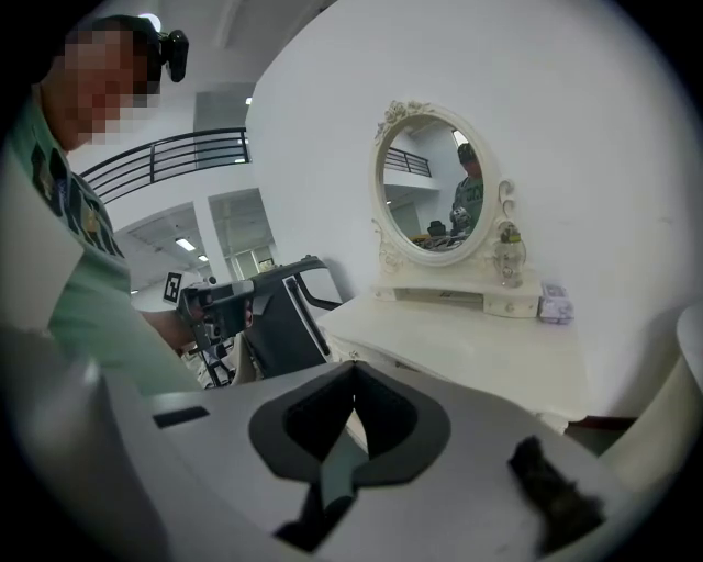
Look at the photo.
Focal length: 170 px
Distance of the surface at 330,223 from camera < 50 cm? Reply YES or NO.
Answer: NO
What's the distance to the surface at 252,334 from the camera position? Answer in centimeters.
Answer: 82.9 cm
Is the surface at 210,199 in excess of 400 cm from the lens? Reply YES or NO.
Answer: NO
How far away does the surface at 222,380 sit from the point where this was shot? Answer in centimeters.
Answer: 90.4 cm
